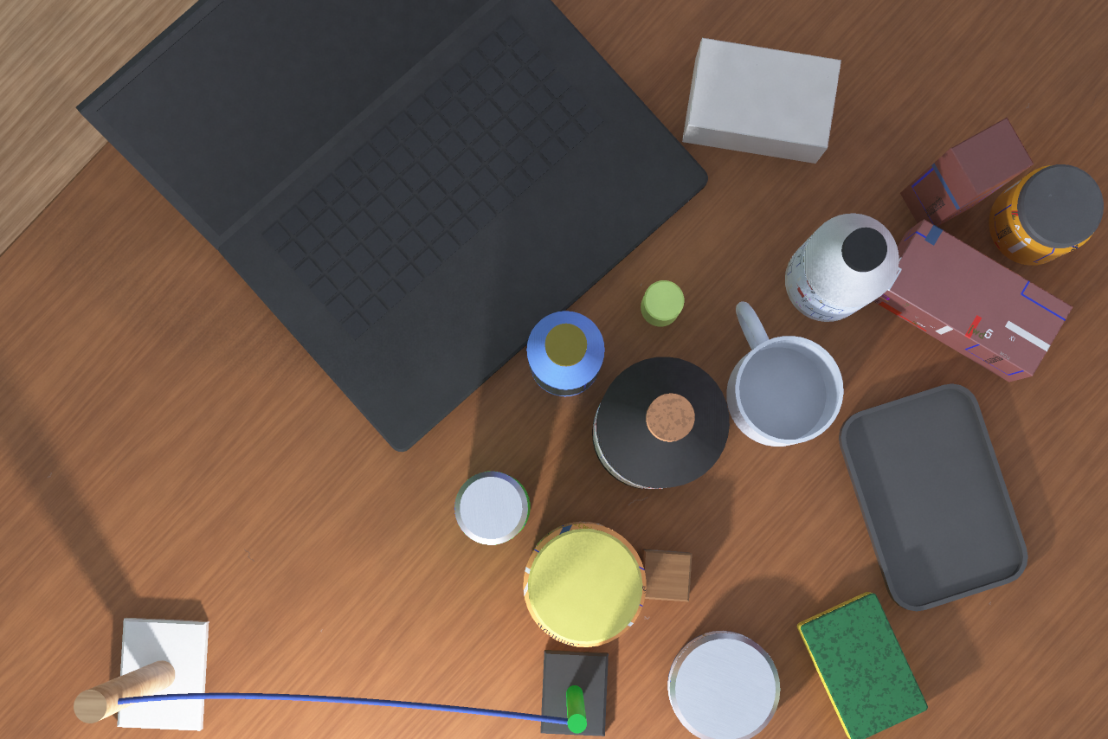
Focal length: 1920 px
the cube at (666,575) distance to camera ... 1.47 m
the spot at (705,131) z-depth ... 1.47 m
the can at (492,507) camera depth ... 1.38 m
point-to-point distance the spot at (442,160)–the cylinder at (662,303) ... 0.21 m
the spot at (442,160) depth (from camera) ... 1.52 m
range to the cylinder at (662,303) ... 1.47 m
